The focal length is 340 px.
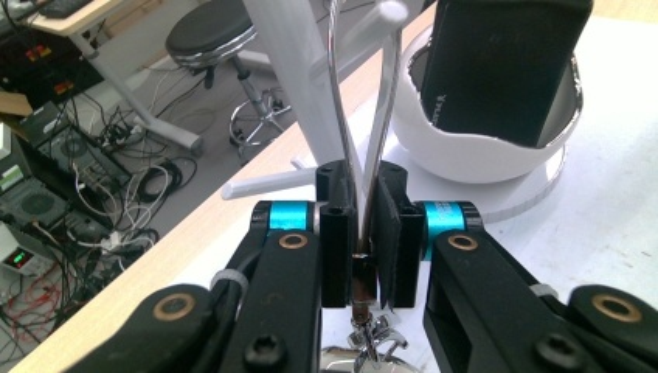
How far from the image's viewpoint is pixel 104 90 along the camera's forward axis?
1.964m

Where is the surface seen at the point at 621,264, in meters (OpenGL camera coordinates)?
(0.197, -0.053, -0.226)

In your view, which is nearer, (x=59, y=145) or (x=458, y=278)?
(x=458, y=278)

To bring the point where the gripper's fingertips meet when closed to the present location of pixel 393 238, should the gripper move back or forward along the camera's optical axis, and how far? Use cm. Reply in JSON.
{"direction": "back", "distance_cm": 3.0}

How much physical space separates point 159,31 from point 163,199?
0.783m

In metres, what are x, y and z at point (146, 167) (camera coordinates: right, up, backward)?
(-0.819, 0.088, -1.504)

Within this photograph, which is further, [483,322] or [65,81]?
[65,81]

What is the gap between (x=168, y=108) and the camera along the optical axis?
1.769 meters

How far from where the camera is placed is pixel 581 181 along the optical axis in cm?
26.8

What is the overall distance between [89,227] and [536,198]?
4.883ft

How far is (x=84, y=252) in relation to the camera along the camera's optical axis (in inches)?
49.46

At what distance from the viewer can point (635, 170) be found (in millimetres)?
262

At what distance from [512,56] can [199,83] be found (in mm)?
1889

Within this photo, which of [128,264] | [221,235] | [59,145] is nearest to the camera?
[221,235]

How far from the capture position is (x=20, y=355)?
3.618ft

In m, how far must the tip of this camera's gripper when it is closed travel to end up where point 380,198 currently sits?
0.019

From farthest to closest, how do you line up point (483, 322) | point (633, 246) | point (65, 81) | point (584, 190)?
point (65, 81) → point (584, 190) → point (633, 246) → point (483, 322)

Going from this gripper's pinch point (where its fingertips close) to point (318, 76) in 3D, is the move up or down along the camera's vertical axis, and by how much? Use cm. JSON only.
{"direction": "up", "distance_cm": 4.2}

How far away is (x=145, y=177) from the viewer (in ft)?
4.758

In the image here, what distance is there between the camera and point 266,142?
1.301 metres

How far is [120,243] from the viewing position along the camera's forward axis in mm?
1256

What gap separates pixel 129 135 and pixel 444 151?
1813mm

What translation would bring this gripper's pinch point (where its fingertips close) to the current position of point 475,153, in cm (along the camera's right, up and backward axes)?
(8.6, 2.4, -10.8)

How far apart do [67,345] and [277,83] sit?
1.463m

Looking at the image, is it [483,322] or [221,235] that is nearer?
[483,322]

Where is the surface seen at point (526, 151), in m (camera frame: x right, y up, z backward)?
(0.125, 0.022, -0.212)

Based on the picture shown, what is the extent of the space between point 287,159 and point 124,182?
4.457 ft
